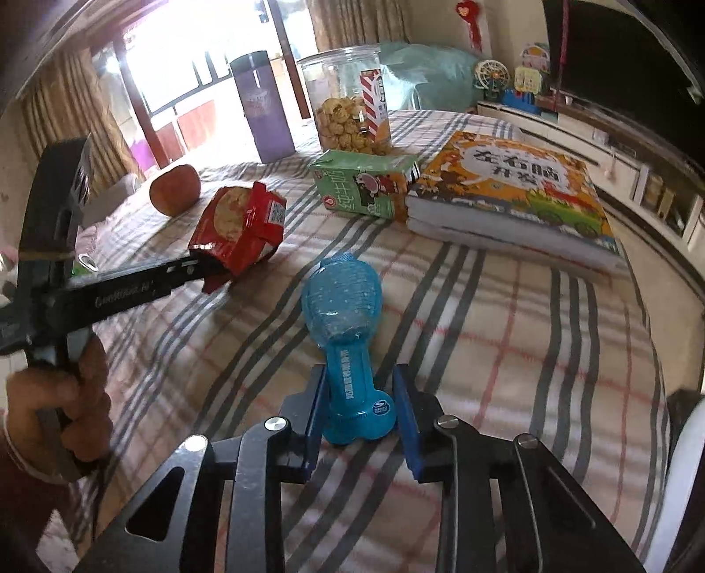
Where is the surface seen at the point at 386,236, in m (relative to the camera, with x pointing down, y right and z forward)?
(-0.047, 0.021, 0.186)

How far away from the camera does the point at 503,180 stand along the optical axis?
6.80 inches

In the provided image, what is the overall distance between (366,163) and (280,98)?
0.28 m

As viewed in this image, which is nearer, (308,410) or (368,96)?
(308,410)

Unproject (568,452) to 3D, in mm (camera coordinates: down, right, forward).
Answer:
(60, 84, 71)

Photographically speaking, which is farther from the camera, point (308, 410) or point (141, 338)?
point (141, 338)

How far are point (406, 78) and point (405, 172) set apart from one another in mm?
1677

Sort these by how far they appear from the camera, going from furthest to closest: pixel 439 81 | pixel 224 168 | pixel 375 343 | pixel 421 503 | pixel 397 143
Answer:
1. pixel 439 81
2. pixel 224 168
3. pixel 397 143
4. pixel 375 343
5. pixel 421 503

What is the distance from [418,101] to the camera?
48.45 inches

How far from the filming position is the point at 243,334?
149 millimetres

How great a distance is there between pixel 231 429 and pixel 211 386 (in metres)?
0.03

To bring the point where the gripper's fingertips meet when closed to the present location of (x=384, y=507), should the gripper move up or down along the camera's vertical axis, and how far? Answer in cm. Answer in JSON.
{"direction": "down", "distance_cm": 4.0}

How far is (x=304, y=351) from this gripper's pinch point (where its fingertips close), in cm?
3.0

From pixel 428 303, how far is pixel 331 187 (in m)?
0.13

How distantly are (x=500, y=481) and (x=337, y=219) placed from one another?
0.20 metres

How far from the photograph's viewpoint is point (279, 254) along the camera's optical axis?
0.20 m

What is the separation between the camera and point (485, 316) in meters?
0.12

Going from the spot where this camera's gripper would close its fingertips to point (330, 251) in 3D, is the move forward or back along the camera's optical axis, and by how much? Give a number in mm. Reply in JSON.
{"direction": "forward", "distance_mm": 57}

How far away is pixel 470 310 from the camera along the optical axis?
129mm

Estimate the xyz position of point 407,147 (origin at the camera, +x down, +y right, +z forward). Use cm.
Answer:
(-19.5, 6.3, 29.8)

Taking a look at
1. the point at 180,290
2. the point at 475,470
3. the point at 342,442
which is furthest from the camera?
the point at 180,290

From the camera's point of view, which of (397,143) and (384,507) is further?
(397,143)

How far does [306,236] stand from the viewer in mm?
208

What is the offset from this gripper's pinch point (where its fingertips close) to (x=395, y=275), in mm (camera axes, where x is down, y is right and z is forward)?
(-52, 21, 27)

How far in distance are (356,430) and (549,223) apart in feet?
0.53

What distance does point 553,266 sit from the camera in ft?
0.45

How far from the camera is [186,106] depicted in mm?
1946
